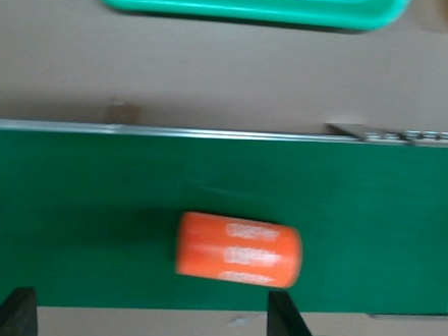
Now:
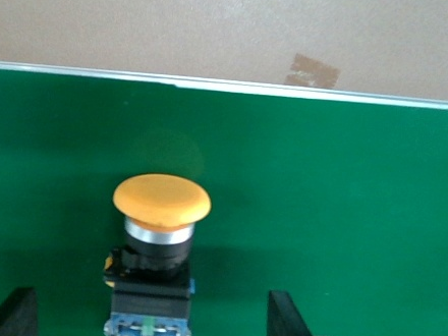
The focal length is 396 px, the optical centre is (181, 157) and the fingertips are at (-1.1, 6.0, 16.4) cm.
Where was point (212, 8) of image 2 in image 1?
[38, 65]
